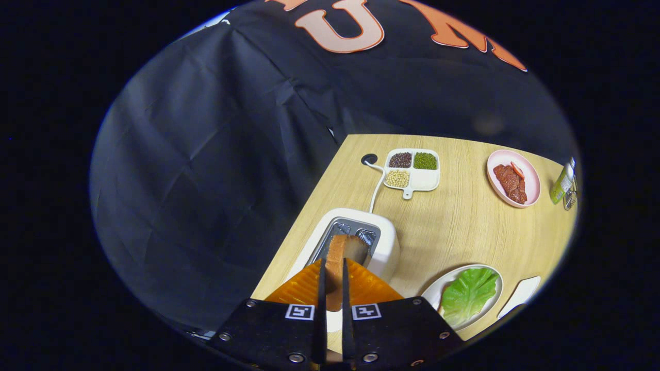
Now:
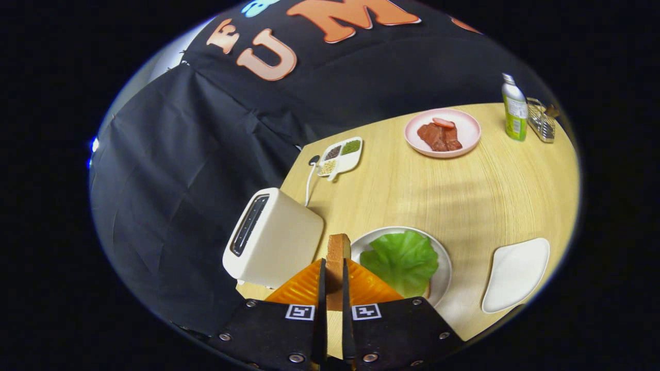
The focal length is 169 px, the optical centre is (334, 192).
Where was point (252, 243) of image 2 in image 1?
hidden
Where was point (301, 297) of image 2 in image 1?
on the gripper
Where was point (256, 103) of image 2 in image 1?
[297, 72]
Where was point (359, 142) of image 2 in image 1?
[434, 158]
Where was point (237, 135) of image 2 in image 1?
[265, 103]
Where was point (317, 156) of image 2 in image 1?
[373, 156]
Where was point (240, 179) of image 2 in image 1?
[258, 156]
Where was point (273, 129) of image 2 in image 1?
[309, 105]
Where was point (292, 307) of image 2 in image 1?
on the gripper
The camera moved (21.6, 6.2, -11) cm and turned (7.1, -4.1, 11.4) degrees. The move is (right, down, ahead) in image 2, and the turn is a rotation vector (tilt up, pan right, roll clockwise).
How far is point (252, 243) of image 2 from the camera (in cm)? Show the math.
Same point in image 1: hidden, so can't triangulate
Depth by eye ≈ 24.6 cm
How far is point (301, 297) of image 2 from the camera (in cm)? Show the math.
Same point in image 1: it moves with the camera, so can't triangulate
Depth by eye ≈ 8.1 cm
